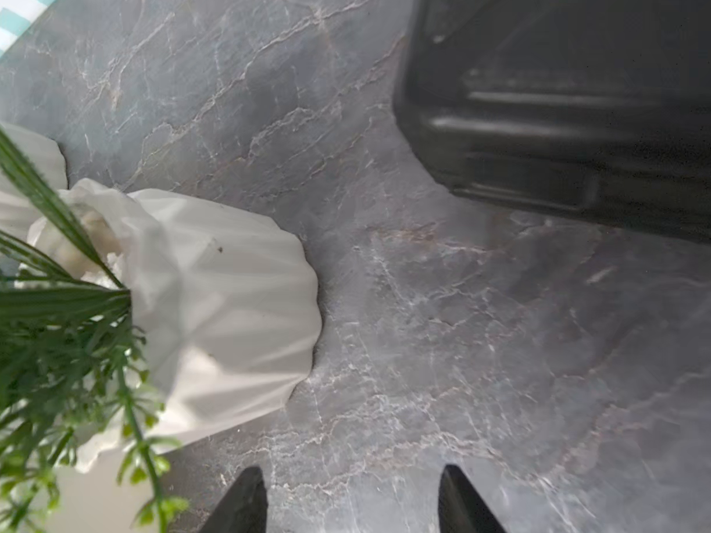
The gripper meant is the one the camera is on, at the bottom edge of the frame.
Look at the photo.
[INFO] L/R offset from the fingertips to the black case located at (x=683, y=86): 53 mm right
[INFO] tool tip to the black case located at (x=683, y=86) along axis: 7 mm
